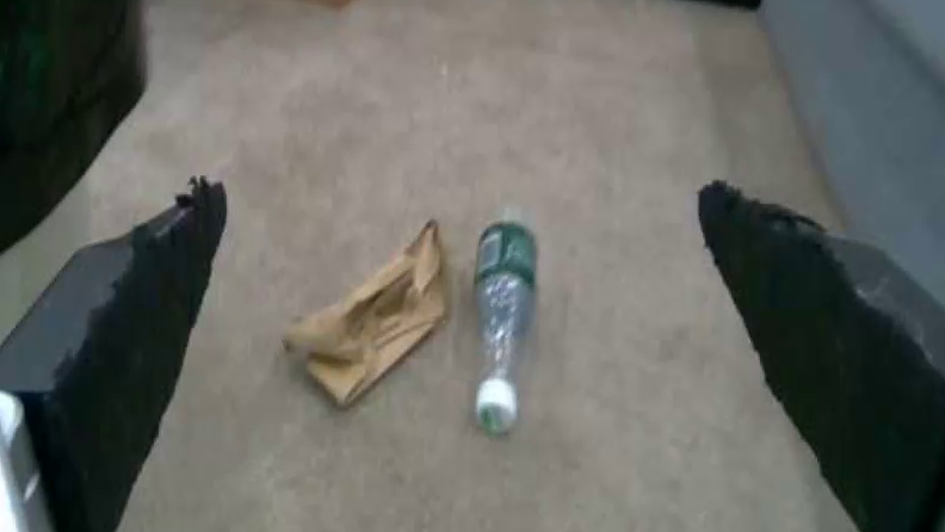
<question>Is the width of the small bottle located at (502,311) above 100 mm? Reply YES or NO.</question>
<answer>NO.</answer>
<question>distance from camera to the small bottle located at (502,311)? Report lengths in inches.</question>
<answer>Approx. 19.8 in.</answer>
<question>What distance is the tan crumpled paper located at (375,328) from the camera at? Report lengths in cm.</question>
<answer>Approx. 50.0 cm.</answer>
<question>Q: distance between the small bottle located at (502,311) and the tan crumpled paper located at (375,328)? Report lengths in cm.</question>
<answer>Approx. 11.1 cm.</answer>
